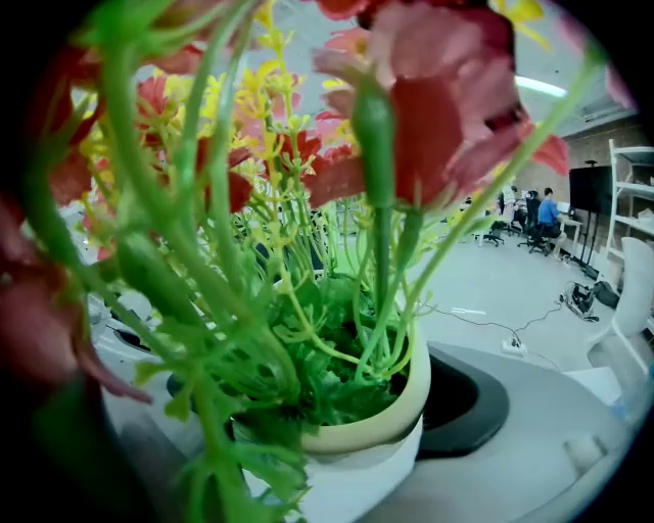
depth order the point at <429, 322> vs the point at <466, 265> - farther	The point at <466, 265>.
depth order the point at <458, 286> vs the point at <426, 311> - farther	The point at <458, 286>.
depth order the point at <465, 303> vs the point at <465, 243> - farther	The point at <465, 243>.
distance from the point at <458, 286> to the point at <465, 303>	0.29 m.
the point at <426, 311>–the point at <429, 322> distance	0.13 m.
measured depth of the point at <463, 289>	1.23 m.
